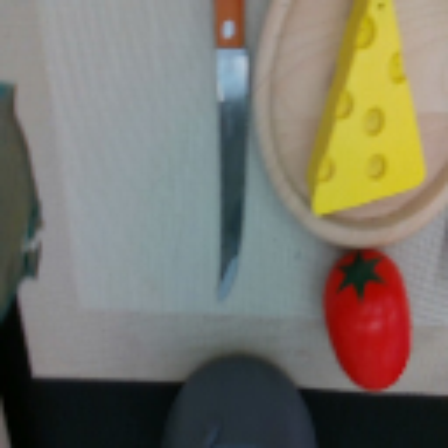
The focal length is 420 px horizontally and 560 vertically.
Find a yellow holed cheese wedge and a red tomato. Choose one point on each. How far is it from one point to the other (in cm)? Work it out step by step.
Yellow holed cheese wedge: pixel (369, 113), depth ≈ 22.2 cm
Red tomato: pixel (369, 316), depth ≈ 24.9 cm
Offset across the image ≈ 8.3 cm
Depth offset = 24.9 − 22.2 = 2.7 cm
Distance = √(offset across the image² + depth offset²) = √(8.3² + 2.7²) = 8.7 cm
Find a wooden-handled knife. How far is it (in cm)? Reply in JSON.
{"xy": [229, 159], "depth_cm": 25.3}
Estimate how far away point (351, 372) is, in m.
0.260
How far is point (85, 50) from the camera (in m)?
0.229
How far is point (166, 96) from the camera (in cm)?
24.0
